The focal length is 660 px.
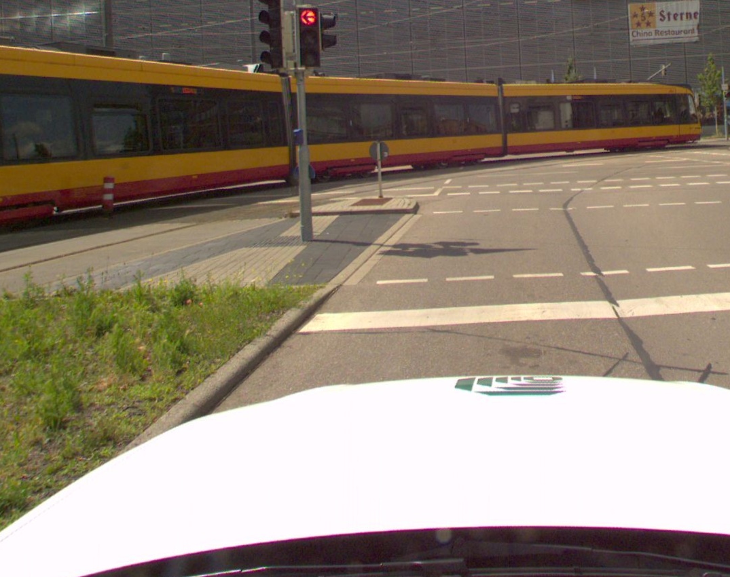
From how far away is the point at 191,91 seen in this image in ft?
54.0

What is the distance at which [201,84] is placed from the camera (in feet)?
54.9

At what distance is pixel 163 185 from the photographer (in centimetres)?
1596

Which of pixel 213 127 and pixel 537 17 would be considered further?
pixel 537 17

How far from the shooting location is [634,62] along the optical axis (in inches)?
2248

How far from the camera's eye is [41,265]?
917cm

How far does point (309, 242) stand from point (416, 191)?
6759 millimetres

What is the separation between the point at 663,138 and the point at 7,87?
89.7 feet

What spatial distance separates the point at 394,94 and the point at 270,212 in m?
10.9

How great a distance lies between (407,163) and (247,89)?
7.11 metres

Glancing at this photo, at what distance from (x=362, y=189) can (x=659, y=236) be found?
9.91m

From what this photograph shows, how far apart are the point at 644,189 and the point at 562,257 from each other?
7461 millimetres

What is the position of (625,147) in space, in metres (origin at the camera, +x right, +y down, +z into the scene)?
(12.71, -6.47, 30.15)

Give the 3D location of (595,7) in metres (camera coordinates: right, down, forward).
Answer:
(21.85, -25.93, 56.75)

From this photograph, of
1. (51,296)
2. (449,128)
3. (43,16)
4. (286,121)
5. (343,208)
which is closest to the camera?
(51,296)

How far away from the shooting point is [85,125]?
14033mm

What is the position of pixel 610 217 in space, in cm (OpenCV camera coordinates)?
(394, -102, 1016)

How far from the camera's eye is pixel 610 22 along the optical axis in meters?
56.7

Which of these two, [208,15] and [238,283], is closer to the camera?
[238,283]

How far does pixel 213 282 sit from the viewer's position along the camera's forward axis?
6.95m

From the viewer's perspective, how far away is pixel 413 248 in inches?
338

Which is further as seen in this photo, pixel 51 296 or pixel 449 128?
pixel 449 128

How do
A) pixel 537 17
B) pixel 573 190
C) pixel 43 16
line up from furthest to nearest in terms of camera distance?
pixel 43 16, pixel 537 17, pixel 573 190
